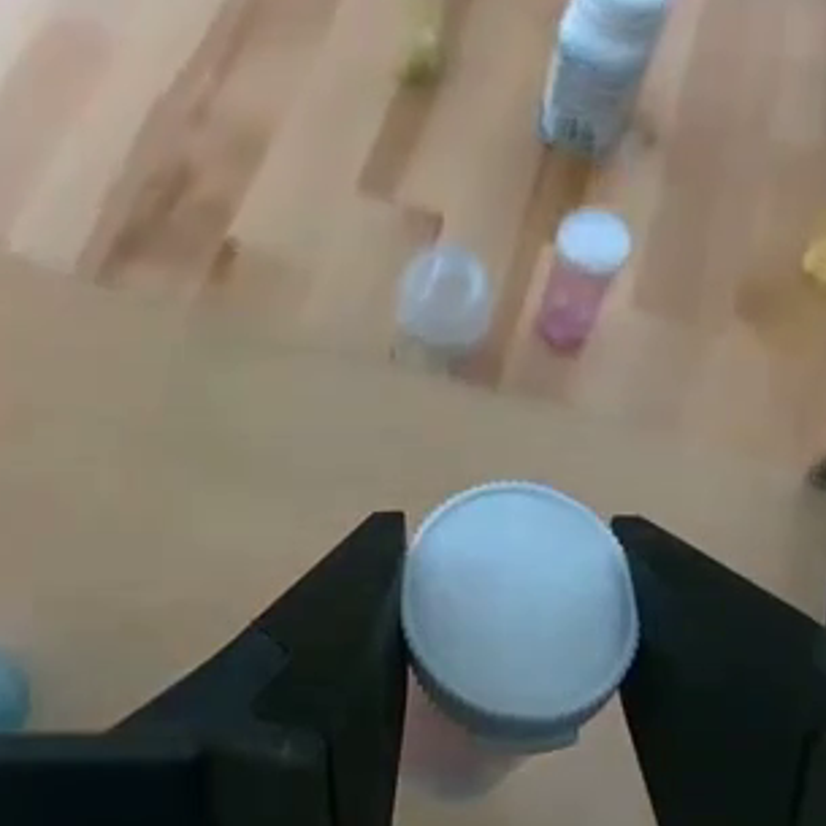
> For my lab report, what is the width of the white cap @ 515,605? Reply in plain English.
2.3 cm wide.
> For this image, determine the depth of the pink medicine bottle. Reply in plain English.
Approximately 30.9 cm.
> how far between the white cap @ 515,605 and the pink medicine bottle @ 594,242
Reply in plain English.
That's roughly 24.0 cm.
